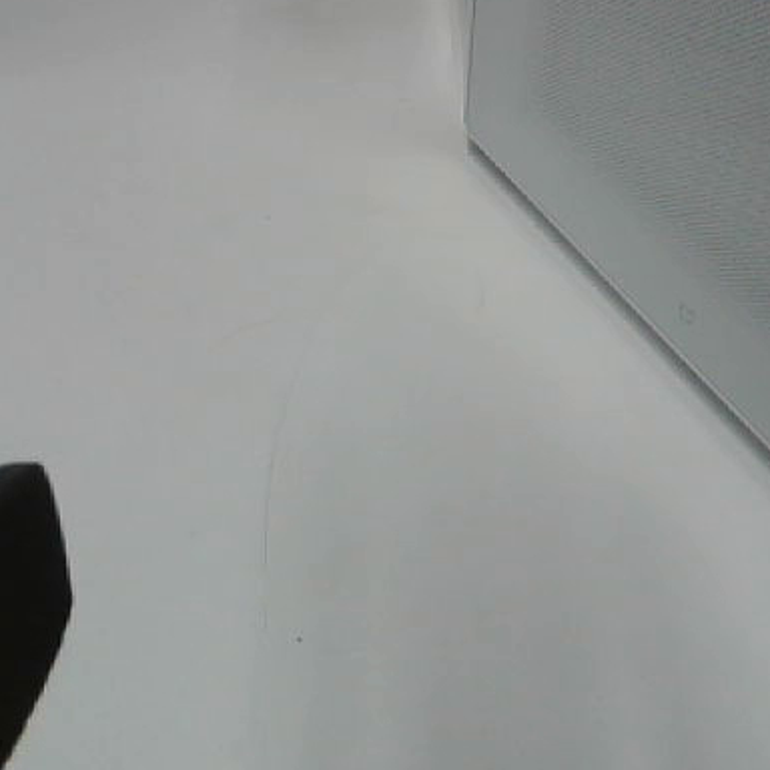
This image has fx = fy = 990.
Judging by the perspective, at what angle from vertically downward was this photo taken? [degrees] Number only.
36
